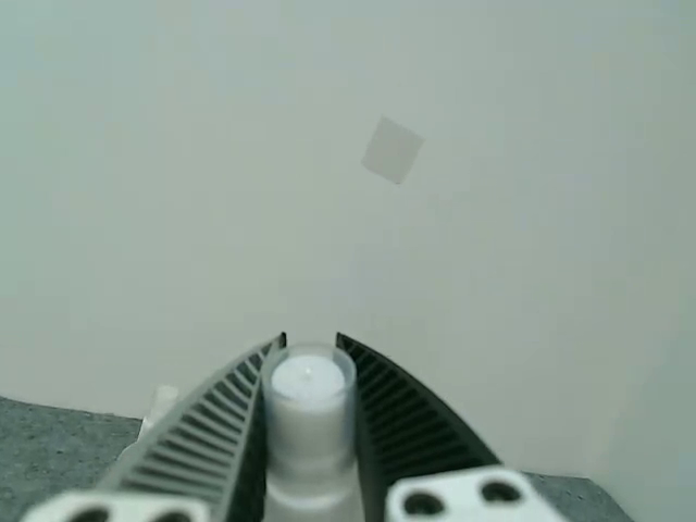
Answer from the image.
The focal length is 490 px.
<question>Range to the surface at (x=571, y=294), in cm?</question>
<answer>The surface at (x=571, y=294) sits about 62.7 centimeters away.</answer>
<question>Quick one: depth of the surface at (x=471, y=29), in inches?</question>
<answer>It's roughly 19.4 inches from the lens.</answer>
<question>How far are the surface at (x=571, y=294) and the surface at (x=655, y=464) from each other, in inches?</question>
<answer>~10.3 inches</answer>
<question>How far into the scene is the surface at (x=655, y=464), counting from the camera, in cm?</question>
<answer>I'd say 65.3 centimeters.</answer>
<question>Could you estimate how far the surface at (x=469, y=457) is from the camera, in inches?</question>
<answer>Its depth is about 3.4 inches.</answer>
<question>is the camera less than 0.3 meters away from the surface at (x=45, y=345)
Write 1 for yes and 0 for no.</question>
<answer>0</answer>
